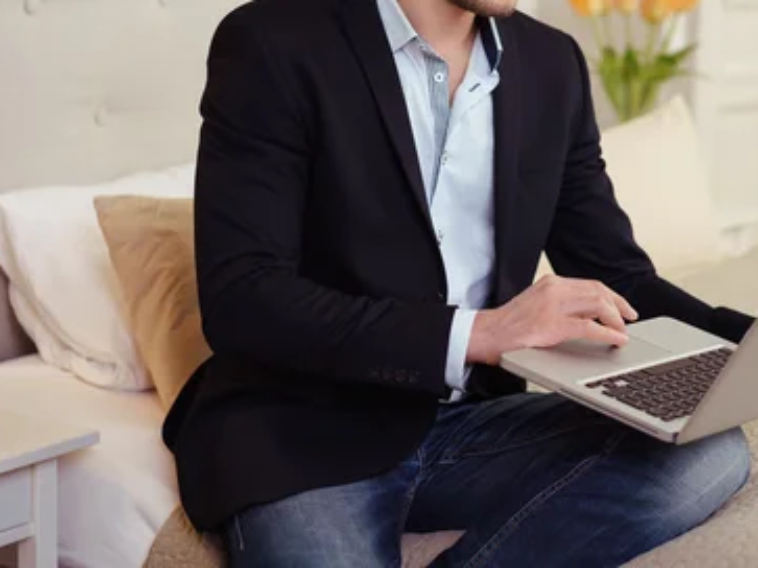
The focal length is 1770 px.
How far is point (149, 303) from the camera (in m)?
2.424
